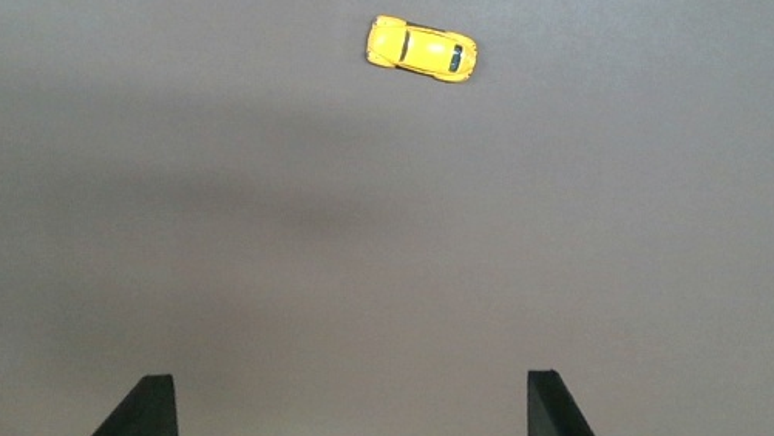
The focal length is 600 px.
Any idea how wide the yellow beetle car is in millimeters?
43
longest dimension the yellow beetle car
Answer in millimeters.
101
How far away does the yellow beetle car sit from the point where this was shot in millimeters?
549
